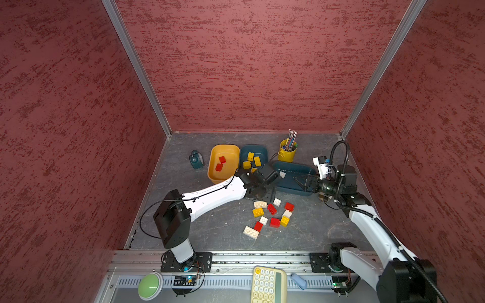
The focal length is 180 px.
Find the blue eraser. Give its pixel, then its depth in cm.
(298, 279), 69.5 cm
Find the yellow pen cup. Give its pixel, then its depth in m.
(286, 153), 1.019 m
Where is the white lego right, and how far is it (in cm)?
(287, 213), 88.3 cm
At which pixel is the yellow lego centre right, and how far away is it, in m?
(258, 212), 0.889 m
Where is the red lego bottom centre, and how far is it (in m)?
(258, 226), 0.842 m
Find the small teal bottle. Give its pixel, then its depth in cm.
(196, 158), 100.6 cm
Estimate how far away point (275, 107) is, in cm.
111.5
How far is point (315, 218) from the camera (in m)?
0.883
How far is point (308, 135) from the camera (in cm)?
124.4
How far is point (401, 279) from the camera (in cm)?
39.2
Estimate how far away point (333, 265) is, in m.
0.688
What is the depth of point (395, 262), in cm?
40.7
